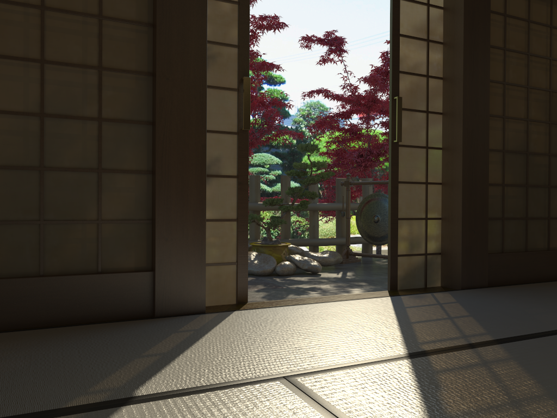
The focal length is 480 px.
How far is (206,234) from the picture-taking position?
2712 millimetres

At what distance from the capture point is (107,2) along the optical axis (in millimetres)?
2373

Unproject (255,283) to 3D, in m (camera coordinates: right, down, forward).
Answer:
(-0.20, 0.64, 4.13)

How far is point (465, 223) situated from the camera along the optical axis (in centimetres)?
328

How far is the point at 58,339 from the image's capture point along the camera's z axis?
198 centimetres

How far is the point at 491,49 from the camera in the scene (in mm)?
3500

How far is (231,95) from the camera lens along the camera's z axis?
2.77 meters

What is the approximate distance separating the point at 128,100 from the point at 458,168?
85.8 inches

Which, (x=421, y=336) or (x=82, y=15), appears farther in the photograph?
(x=82, y=15)

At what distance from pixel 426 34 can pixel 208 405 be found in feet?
9.74

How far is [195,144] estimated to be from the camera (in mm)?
2471

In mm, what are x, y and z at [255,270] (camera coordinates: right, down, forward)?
(-212, 579, 4520)

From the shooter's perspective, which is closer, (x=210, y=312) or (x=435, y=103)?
(x=210, y=312)

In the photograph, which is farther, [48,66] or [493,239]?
[493,239]

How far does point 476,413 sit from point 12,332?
1863mm

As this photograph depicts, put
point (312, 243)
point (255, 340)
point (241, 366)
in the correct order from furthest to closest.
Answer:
point (312, 243) > point (255, 340) > point (241, 366)

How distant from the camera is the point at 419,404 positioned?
4.45ft

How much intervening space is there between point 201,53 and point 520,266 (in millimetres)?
2742

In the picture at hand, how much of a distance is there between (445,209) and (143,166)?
2102mm

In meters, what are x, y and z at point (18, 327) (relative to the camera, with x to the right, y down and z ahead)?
(-1.17, 0.54, 2.18)

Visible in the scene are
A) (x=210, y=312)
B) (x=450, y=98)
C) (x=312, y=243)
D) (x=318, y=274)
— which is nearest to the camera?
(x=210, y=312)

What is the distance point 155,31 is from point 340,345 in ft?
5.70

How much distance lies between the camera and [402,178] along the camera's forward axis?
130 inches
